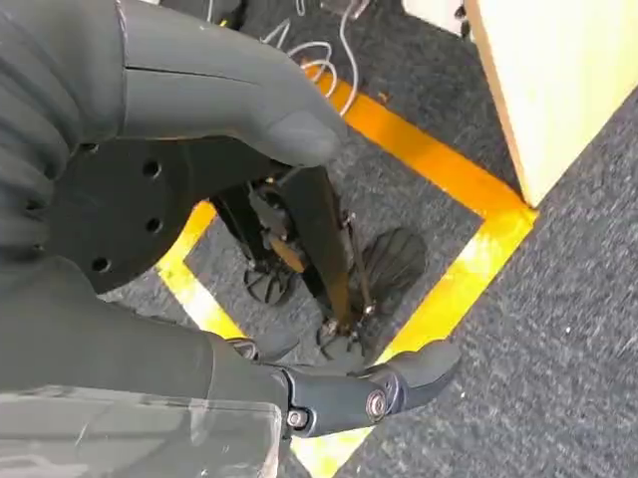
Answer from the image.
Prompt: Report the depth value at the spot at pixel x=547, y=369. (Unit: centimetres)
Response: 55.7 centimetres

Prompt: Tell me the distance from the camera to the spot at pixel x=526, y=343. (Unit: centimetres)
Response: 57.7 centimetres

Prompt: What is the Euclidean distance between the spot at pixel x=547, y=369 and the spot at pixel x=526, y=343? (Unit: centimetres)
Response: 4.3 centimetres

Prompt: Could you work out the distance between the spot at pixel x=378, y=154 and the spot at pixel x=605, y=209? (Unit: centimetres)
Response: 37.1 centimetres

